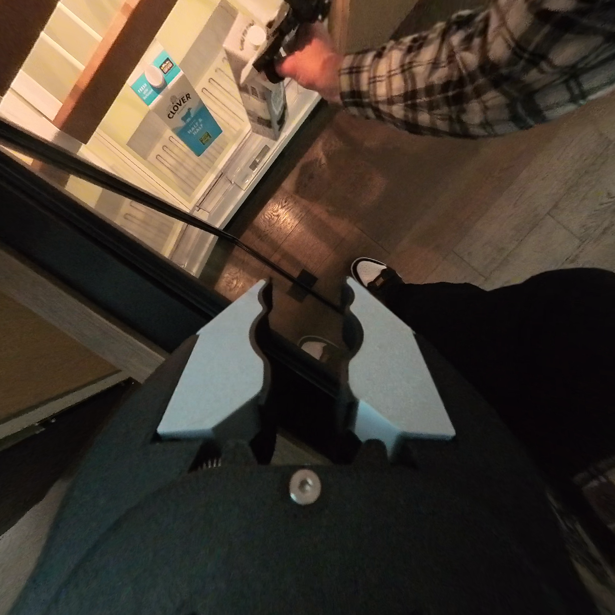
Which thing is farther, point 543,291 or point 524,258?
point 524,258

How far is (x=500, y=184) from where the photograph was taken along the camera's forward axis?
2.975 feet

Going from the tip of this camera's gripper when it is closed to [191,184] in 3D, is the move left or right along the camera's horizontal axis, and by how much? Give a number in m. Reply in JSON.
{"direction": "left", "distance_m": 0.349}

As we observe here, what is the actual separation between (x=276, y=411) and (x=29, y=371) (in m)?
0.629

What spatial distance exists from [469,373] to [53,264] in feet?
0.983

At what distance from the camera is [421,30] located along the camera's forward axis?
0.877 metres

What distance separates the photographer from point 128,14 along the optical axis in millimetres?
311

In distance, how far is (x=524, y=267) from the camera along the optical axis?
0.926m

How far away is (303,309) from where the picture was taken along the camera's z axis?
99.8cm

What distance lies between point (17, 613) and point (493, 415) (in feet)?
0.321

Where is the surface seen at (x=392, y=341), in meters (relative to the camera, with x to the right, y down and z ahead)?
(0.029, 0.012, 0.089)

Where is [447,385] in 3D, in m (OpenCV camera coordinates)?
(0.040, 0.022, 0.074)

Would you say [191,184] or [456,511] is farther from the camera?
[191,184]

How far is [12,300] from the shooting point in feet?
1.183

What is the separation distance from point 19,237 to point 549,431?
0.331 m

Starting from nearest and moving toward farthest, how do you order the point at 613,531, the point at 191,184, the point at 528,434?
the point at 613,531, the point at 528,434, the point at 191,184

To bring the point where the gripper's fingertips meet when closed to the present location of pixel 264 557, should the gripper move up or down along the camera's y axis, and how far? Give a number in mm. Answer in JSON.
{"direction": "down", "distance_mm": 55}

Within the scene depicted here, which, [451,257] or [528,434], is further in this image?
[451,257]

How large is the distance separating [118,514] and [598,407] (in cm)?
22.7

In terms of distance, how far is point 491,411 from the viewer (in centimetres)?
6.8

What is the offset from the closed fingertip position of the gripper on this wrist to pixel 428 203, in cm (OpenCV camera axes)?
(43.5, -35.9, 77.9)

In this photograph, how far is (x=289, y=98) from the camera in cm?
75.7

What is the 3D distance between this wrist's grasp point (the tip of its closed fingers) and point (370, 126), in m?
1.019

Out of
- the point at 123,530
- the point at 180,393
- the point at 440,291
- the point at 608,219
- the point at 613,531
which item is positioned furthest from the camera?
the point at 608,219

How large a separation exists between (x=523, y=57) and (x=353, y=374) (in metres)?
0.346

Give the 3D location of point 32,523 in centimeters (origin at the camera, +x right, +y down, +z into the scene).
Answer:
(-120.6, 94.6, 113.2)

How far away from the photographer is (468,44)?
0.890 ft
